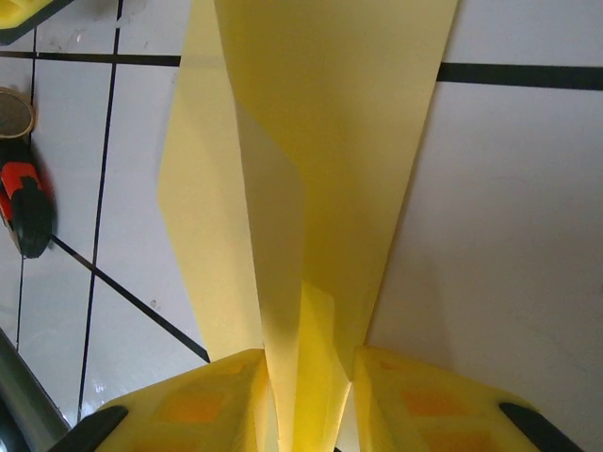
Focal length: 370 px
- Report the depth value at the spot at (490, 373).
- Looks like 7.7 cm.
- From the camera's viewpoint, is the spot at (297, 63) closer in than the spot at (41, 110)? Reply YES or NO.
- YES
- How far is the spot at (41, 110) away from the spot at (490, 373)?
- Estimated: 26.0 cm.
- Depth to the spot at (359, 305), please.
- Estimated at 9.4 cm.
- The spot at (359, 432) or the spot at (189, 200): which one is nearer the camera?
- That's the spot at (359, 432).
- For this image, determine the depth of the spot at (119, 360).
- I'd estimate 17.3 cm.
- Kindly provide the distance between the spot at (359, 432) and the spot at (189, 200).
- About 9.3 cm, straight-line.
